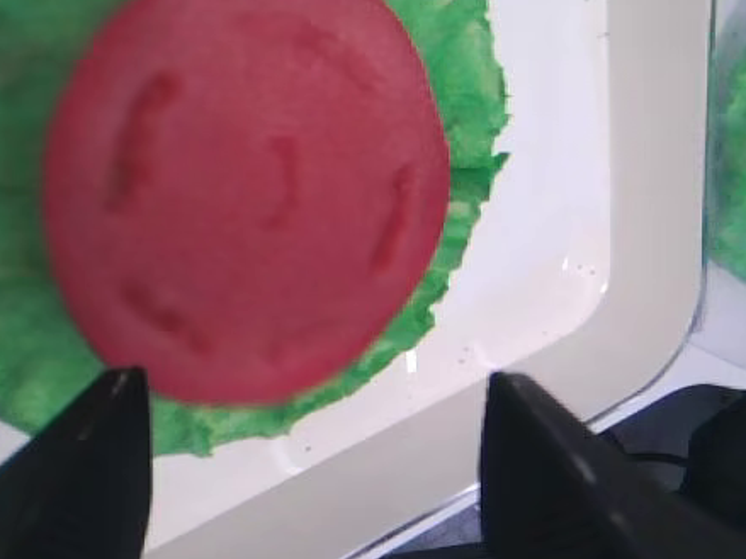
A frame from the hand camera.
Give the depth of the tomato slice relative to the camera. I need it in m.
Answer:
0.136 meters
Tell me how wide the tomato slice is. I need it in m.
Answer:
0.075 meters
